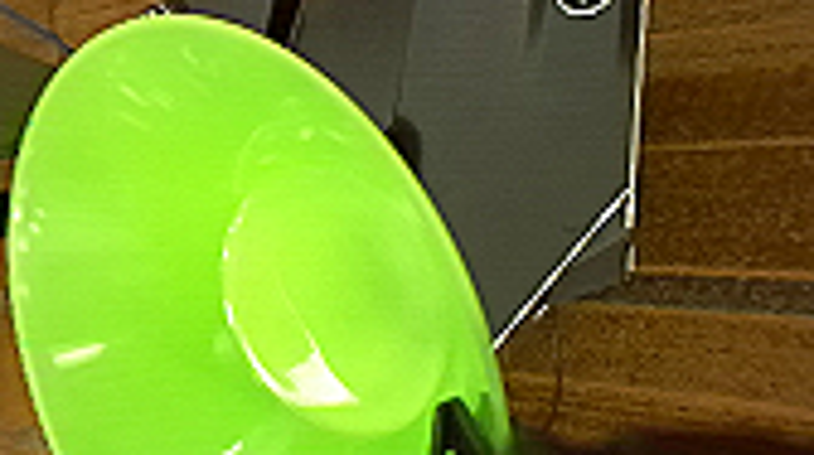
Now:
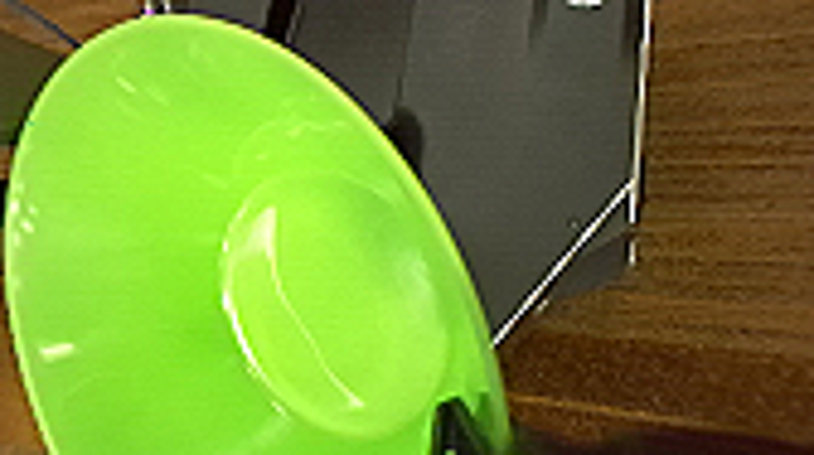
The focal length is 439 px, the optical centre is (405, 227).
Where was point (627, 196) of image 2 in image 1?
[624, 202]
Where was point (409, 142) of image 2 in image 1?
[408, 144]
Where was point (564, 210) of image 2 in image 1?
[561, 215]
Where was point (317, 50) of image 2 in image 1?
[318, 57]
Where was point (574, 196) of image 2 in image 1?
[571, 201]
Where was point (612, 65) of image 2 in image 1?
[609, 72]
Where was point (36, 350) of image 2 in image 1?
[41, 346]
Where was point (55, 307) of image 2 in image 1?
[60, 303]
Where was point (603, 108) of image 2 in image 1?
[599, 115]
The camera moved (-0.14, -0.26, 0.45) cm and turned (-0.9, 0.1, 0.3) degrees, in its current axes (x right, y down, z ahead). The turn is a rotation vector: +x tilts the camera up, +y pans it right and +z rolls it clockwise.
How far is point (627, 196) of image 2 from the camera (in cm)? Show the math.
In image 1: (624, 202)
Lens distortion: small
With the camera's turn undone = (624, 202) rotated by (0.9, -0.1, -0.3) degrees = (623, 194)
Parallax in x = 623 - 627 = -4 px, too small to triangulate
Estimated depth: about 37.5 cm
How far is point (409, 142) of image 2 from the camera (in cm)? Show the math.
In image 1: (408, 144)
Lens distortion: small
With the camera's turn undone = (408, 144) rotated by (0.9, -0.1, -0.3) degrees = (407, 137)
Parallax in y = 137 - 142 = -5 px, too small to triangulate
Estimated depth: about 44.2 cm
